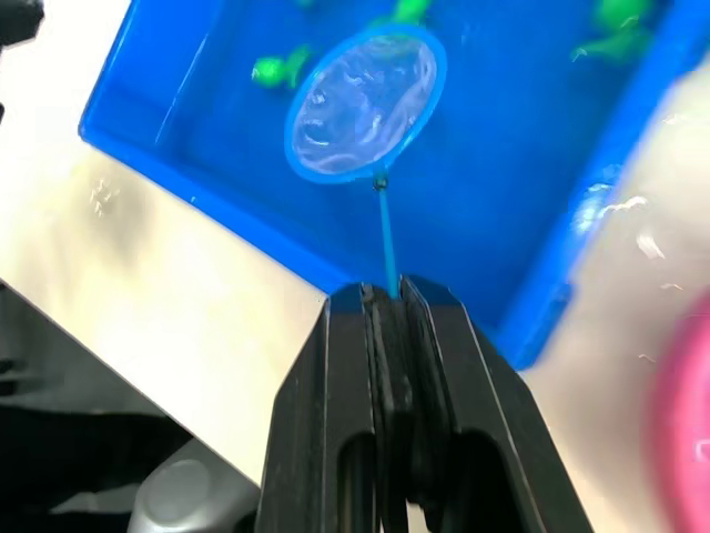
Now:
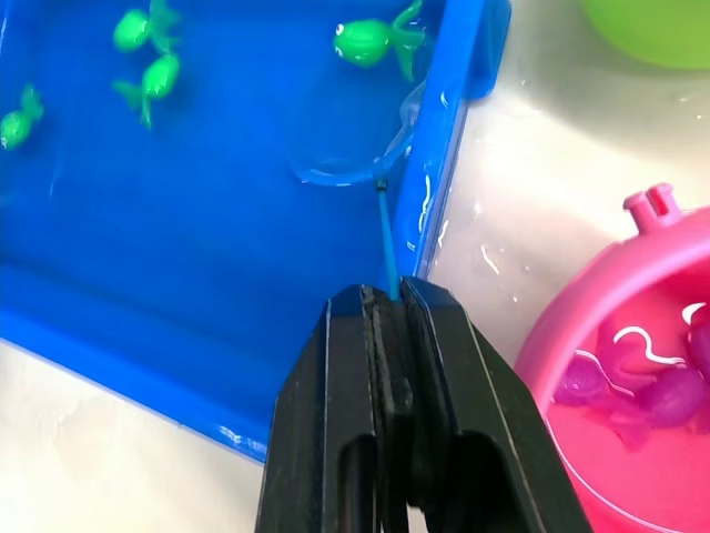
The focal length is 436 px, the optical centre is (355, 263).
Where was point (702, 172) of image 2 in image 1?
out of view
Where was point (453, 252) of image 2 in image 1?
[614, 225]
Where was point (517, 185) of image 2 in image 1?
[707, 169]
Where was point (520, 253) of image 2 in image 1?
[692, 239]
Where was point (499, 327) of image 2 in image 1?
[649, 308]
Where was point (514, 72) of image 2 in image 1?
out of view
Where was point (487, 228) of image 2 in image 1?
[659, 207]
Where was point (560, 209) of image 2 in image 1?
out of view
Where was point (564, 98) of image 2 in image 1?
out of view
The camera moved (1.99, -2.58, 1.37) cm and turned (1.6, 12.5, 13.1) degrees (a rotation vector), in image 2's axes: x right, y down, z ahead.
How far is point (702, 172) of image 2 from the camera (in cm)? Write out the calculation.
In image 1: out of view, so can't triangulate
Depth by eye ≈ 16.1 cm
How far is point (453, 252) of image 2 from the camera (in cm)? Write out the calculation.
In image 1: (614, 225)
Lens distortion: small
Corrected for the turn = (614, 225) rotated by (-1.6, -12.5, -13.1) degrees = (486, 198)
Shift in y = 198 − 252 = -54 px
Pixels from centre = 198 − 263 = -65 px
Depth = (focal length × move down − pixels from centre × move ahead) ÷ shift = (436 × (-2.58) − (-65) × 1.37) ÷ (-54) = (-1124.88 − (-89.05)) ÷ (-54) = -1035.83 ÷ (-54) = 19.2 cm
